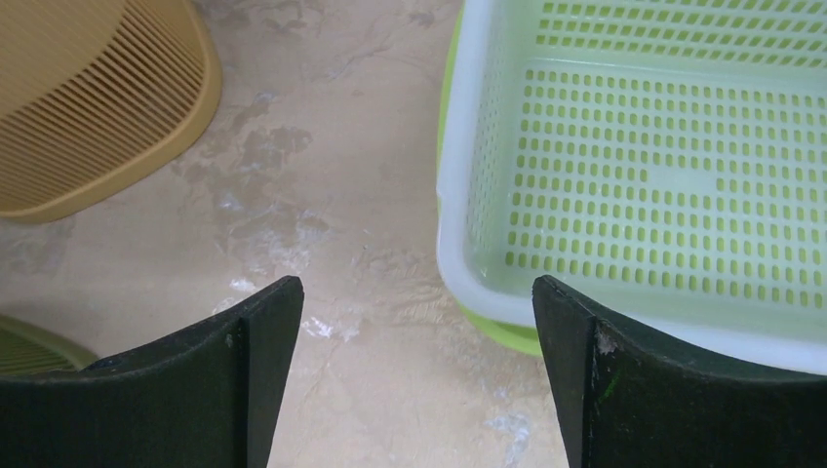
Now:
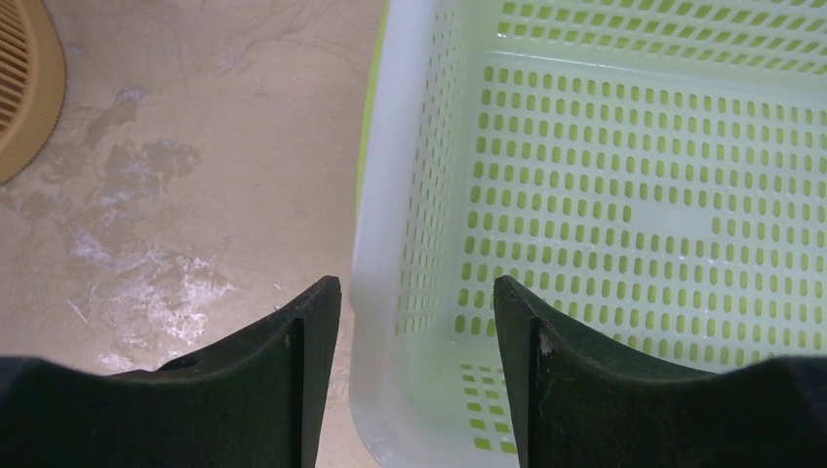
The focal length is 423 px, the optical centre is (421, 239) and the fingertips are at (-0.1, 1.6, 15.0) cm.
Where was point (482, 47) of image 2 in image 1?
[523, 55]
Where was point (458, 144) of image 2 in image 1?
[507, 126]
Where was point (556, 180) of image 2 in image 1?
[584, 151]
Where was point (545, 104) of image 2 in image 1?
[574, 95]
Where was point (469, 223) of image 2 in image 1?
[516, 182]
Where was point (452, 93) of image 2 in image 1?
[502, 91]
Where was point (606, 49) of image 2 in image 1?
[622, 53]
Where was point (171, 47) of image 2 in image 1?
[294, 63]
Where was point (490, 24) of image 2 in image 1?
[529, 38]
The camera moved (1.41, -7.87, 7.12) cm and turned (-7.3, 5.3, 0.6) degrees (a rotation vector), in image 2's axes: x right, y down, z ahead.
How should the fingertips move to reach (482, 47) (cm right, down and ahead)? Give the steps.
Same point in image 1: (523, 55)
Lens distortion: small
Corrected for the turn = (523, 55) rotated by (7.3, -5.3, -0.6) degrees = (485, -10)
Parallax in y = -10 − 47 = -57 px
Pixels from centre = -10 − 239 = -249 px
Depth = (focal length × move down − pixels from centre × move ahead) / parallax = (423 × (-7.87) − (-249) × 7.12) / (-57) = (-3329.01 − (-1772.88)) / (-57) = -1556.13 / (-57) = 27.3 cm
Right of the camera ≈ 4.0 cm
Down from the camera ≈ -12.6 cm
Offset = (right, down, depth) − fingertips = (4.0, -12.6, 27.3) − (-0.1, 1.6, 15.0) = (4.1, -14.2, 12.3) cm
Would closing now pinch that exact spot? no
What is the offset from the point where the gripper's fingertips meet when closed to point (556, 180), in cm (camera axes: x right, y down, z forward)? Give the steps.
Same point in image 1: (584, 151)
Lens distortion: small
Corrected for the turn = (584, 151) rotated by (7.3, -5.3, -0.6) degrees = (544, 95)
Parallax in y = 95 − 180 = -85 px
Pixels from centre = 95 − 239 = -144 px
Depth = (focal length × move down − pixels from centre × move ahead) / parallax = (423 × (-7.87) − (-144) × 7.12) / (-85) = (-3329.01 − (-1025.28)) / (-85) = -2303.73 / (-85) = 27.1 cm
Right of the camera = (x − centre x) × depth / focal length = (556 − 421) × 27.1 / 423 = 8.6 cm
Down from the camera = (y − centre y) × depth / focal length = (180 − 239) × 27.1 / 423 = -3.8 cm
Offset = (right, down, depth) − fingertips = (8.6, -3.8, 27.1) − (-0.1, 1.6, 15.0) = (8.7, -5.4, 12.1) cm
Would closing now pinch that exact spot? no
